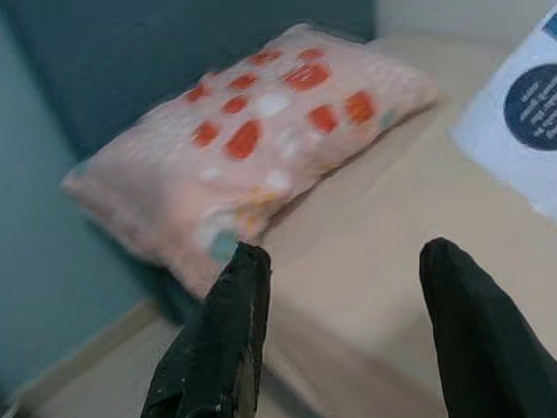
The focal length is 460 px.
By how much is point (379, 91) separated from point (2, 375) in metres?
0.916

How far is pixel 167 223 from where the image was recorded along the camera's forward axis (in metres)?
0.653

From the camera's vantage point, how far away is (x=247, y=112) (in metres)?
0.719

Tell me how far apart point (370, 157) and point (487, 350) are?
0.753 m

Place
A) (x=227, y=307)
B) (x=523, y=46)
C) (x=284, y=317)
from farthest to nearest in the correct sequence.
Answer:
(x=284, y=317), (x=523, y=46), (x=227, y=307)

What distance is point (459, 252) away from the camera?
9.5 centimetres

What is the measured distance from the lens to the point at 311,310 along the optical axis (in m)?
0.581

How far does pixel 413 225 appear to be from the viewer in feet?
2.152

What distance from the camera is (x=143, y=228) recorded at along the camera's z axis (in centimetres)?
71.1

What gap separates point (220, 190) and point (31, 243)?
47.0 cm

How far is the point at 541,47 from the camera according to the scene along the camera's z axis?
0.163 m

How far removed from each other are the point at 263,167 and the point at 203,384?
60.1 centimetres

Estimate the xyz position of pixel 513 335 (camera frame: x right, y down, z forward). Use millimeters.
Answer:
(37, 20, 70)

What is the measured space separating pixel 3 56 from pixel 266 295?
2.795 ft

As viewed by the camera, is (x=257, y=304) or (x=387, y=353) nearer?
(x=257, y=304)

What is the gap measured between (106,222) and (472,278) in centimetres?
77.8

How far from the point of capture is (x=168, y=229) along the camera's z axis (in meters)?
0.653

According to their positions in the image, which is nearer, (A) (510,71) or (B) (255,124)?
(A) (510,71)

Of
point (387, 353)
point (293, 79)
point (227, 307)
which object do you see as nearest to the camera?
point (227, 307)

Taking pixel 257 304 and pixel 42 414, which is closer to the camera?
pixel 257 304

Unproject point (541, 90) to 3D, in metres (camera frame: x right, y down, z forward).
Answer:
(0.095, -0.043, 0.161)

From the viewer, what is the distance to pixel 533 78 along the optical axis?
0.535 ft

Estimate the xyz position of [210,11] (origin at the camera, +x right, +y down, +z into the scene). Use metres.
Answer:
(-0.129, -0.377, 0.886)
